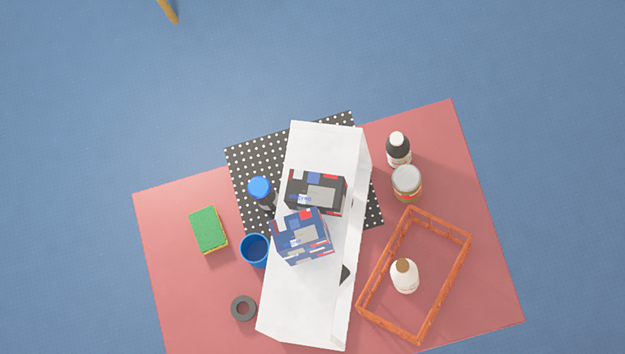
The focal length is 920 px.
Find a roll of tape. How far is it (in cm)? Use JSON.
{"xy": [238, 302], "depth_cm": 216.9}
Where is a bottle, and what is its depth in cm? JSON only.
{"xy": [398, 150], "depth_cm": 207.8}
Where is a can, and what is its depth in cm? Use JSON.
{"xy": [263, 192], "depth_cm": 210.7}
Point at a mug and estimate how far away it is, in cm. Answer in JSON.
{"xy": [255, 250], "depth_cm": 220.9}
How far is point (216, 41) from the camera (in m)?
3.170
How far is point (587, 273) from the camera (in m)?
2.807
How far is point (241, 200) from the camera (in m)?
2.250
